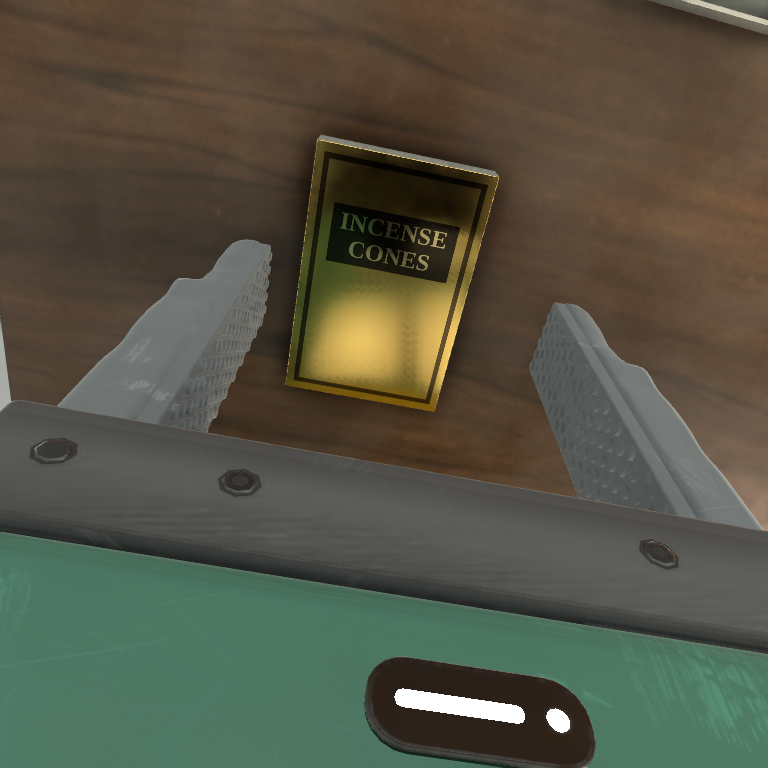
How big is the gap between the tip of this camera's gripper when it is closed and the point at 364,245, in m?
0.044

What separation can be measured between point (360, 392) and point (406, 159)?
9.1 cm

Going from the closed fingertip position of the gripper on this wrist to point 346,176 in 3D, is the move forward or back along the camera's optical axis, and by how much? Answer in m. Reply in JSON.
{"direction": "forward", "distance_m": 0.020}

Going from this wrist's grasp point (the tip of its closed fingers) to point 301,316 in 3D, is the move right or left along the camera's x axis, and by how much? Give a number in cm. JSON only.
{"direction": "left", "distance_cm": 3.8}

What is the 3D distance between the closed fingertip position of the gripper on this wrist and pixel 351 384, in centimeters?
6.7

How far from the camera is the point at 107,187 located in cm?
21.9

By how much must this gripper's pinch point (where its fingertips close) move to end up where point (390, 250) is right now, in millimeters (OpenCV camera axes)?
(-4, -25, 32)

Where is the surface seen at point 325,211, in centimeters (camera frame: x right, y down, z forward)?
(-2.0, -6.0, 21.0)

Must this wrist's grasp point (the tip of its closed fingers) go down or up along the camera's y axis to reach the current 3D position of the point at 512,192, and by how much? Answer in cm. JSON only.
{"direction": "up", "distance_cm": 4.6}

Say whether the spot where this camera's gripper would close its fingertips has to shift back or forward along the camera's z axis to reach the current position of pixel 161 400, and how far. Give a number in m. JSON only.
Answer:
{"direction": "back", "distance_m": 0.085}

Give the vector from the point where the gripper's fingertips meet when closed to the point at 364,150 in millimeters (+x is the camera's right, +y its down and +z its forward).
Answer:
(-13, -55, 16)

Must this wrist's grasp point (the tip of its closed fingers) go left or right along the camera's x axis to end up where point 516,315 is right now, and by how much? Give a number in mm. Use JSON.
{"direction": "right", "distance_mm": 46}

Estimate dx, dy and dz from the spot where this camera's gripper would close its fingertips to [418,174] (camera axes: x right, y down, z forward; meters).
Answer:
(0.005, -0.048, 0.019)

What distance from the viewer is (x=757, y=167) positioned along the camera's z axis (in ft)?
0.690

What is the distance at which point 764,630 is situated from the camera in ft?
0.214

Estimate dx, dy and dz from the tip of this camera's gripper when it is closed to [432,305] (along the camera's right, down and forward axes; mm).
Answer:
(11, -7, 42)

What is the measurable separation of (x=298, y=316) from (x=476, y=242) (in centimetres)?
7.1

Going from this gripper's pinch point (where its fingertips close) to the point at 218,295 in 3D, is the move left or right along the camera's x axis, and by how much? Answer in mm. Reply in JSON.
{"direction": "left", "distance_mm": 44}

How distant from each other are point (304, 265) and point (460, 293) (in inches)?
2.29

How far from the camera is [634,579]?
2.68 inches
